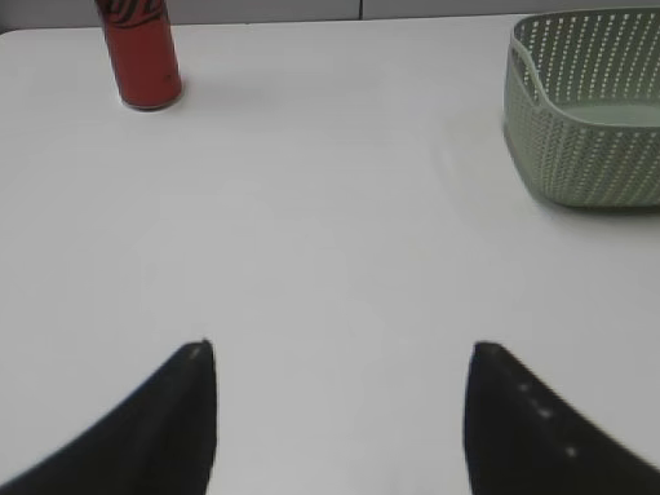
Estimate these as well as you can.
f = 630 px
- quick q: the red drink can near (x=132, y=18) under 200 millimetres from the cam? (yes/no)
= No.
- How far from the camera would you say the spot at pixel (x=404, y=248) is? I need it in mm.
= 445
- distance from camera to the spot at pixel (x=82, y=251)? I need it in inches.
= 17.2
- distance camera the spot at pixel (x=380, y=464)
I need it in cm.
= 34.5
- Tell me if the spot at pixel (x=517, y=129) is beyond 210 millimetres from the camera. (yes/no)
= Yes.
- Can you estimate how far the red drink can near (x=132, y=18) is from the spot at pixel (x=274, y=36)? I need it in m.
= 0.175
